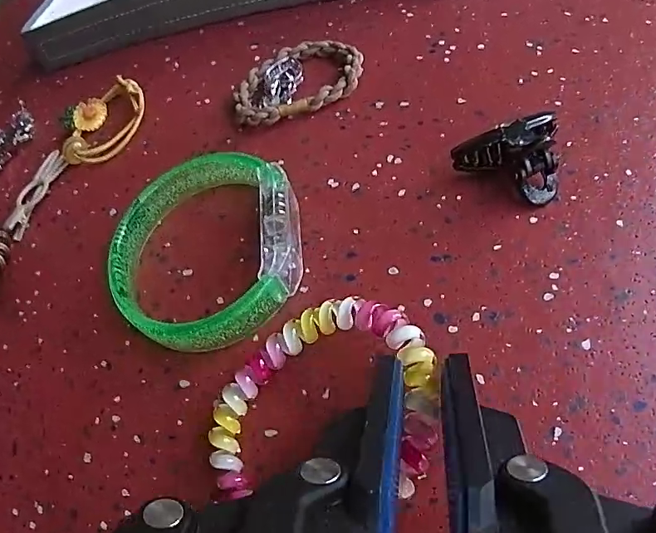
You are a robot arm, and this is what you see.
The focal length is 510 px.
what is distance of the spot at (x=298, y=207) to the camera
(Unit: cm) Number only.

18.2

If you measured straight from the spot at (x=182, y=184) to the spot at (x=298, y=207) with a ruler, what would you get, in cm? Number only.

5.2

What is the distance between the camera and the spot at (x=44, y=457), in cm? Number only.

15.8

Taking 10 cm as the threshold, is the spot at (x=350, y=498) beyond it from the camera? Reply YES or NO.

NO

